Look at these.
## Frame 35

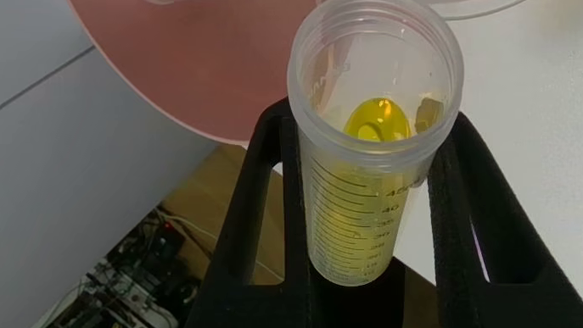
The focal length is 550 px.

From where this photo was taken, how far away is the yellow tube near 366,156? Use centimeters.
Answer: 10 centimetres
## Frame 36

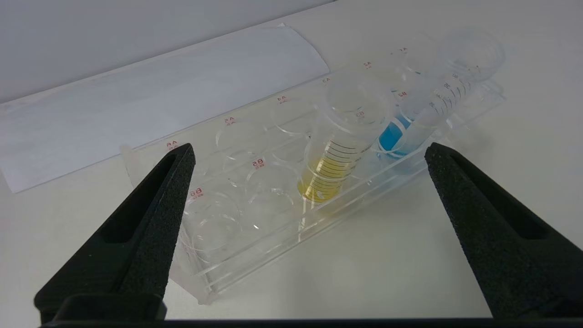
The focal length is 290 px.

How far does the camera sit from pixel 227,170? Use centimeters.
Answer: 24 centimetres
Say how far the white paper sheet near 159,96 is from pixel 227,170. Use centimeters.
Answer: 11 centimetres
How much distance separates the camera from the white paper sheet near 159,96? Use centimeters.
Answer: 29 centimetres
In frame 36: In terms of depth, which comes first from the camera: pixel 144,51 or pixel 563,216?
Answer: pixel 563,216
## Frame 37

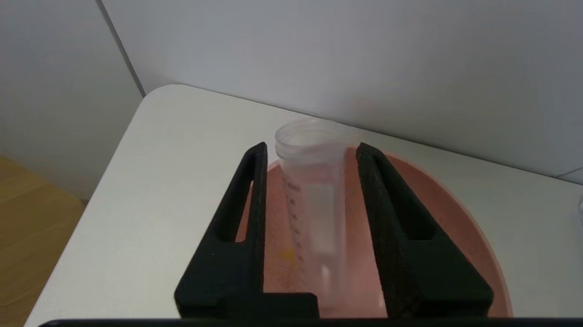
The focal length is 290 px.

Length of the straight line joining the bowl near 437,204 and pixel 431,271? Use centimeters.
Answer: 11 centimetres
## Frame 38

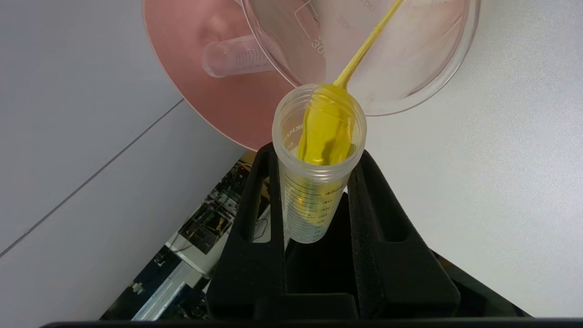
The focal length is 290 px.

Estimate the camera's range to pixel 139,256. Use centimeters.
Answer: 58 centimetres
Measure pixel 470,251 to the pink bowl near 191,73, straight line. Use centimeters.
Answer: 35 centimetres
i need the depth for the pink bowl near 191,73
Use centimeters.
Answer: 27 centimetres
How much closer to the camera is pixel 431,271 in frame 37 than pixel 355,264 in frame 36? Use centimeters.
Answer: 14 centimetres
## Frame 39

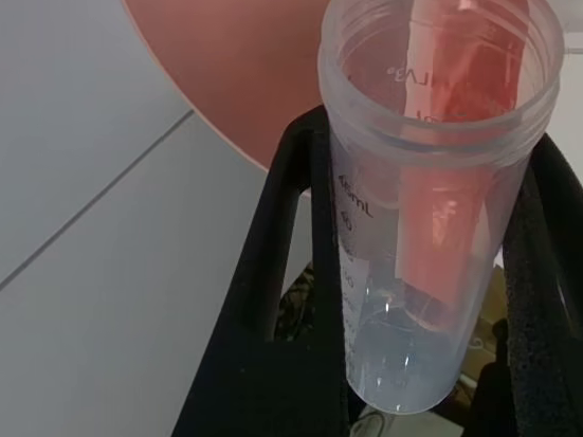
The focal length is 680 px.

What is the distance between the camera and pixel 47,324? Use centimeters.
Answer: 44 centimetres
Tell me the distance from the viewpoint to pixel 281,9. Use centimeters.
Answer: 29 centimetres
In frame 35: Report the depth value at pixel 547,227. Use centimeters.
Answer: 29 centimetres
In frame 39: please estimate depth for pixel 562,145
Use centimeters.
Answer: 28 centimetres
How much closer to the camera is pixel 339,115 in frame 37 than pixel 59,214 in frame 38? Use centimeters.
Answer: 8 centimetres
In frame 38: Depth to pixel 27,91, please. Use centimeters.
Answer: 24 centimetres
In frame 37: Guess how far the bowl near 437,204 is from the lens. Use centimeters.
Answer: 17 centimetres
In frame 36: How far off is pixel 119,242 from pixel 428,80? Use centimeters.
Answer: 17 centimetres
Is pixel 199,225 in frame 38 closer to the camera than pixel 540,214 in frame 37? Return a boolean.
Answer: false
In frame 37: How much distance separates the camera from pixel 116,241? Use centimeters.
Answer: 20 centimetres
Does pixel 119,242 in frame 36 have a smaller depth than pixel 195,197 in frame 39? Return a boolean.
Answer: true
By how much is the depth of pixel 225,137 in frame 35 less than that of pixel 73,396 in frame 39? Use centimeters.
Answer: 25 centimetres
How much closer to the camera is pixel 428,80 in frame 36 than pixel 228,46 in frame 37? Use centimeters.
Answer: 4 centimetres
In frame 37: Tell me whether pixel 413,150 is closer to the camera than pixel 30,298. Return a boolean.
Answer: true
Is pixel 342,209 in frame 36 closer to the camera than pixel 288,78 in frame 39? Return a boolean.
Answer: true
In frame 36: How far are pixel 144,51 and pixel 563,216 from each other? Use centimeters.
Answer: 42 centimetres
